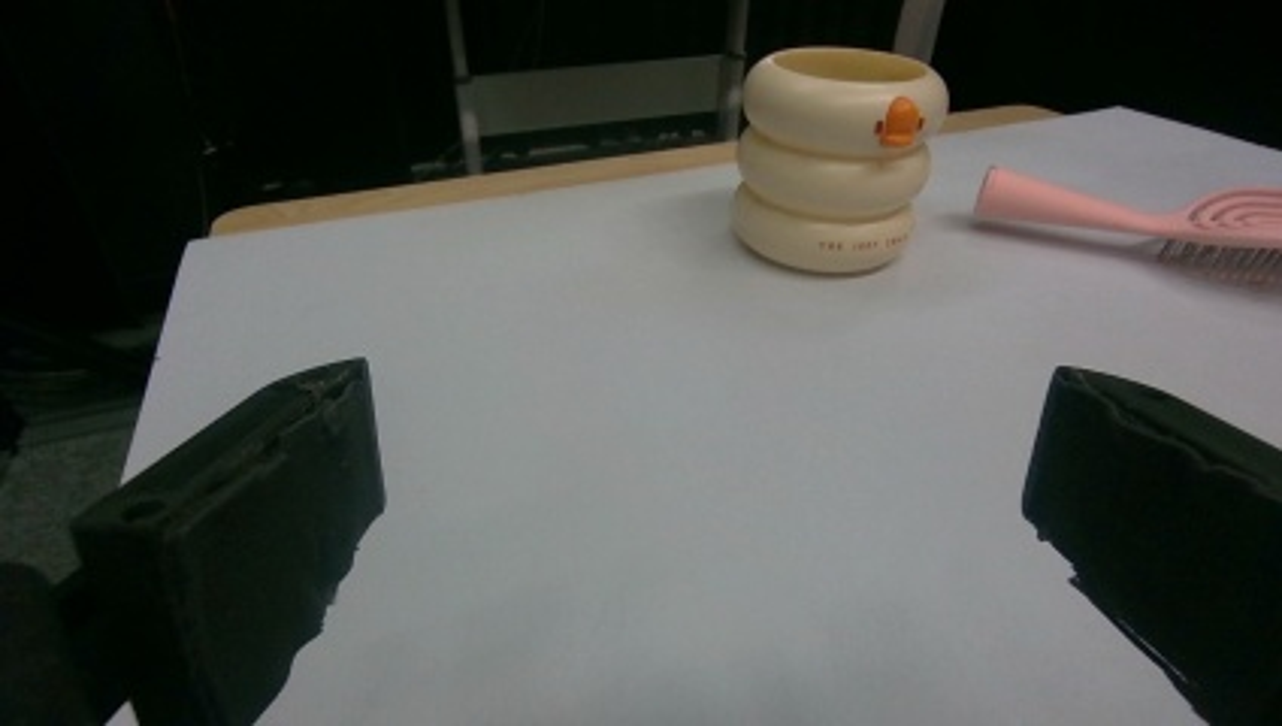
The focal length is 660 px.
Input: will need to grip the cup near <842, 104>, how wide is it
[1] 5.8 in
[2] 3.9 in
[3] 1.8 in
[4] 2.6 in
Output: 2
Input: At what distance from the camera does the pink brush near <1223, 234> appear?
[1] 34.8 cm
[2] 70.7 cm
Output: 1
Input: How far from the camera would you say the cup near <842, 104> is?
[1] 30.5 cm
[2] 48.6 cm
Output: 1
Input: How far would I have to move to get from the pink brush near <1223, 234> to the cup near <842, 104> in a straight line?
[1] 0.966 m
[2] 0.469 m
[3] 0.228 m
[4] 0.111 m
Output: 3
